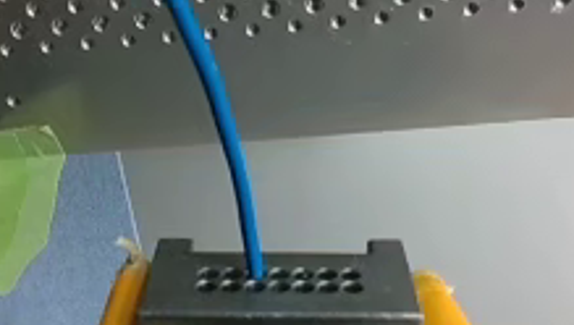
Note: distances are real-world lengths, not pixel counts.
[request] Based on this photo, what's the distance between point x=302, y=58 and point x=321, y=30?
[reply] 0.7 inches.
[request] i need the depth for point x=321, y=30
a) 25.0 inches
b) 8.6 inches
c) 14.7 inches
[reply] c
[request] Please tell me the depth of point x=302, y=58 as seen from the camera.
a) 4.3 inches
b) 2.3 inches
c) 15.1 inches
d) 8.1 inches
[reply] c
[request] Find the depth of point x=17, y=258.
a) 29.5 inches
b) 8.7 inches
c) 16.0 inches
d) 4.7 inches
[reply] c
